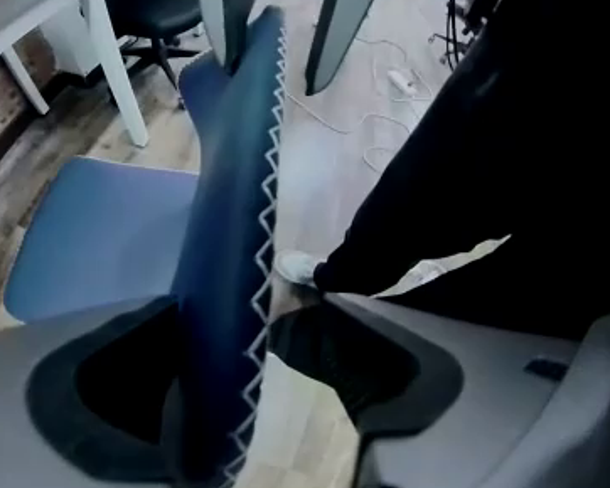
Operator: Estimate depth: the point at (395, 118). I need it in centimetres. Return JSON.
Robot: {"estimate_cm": 127.8}
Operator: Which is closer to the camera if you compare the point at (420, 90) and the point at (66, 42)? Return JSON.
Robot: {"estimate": "point at (66, 42)"}
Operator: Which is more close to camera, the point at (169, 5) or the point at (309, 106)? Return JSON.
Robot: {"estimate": "point at (169, 5)"}
